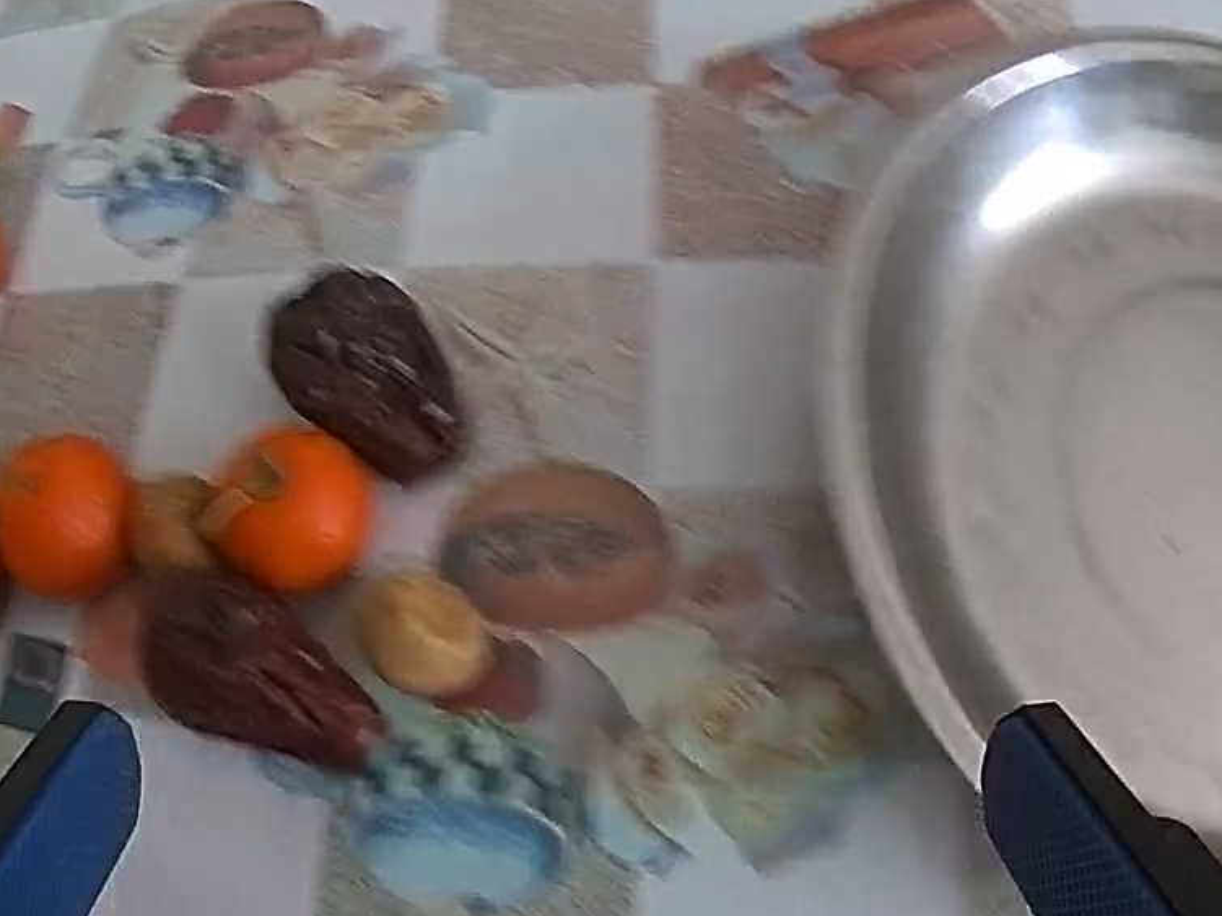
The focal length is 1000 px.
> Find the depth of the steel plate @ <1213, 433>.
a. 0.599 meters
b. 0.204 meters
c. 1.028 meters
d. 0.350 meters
b.
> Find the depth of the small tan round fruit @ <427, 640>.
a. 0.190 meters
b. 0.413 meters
a.
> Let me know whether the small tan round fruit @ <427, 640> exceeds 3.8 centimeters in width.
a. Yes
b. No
b.
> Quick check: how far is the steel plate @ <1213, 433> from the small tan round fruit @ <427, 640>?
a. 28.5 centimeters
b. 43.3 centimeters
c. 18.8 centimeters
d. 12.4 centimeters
c.
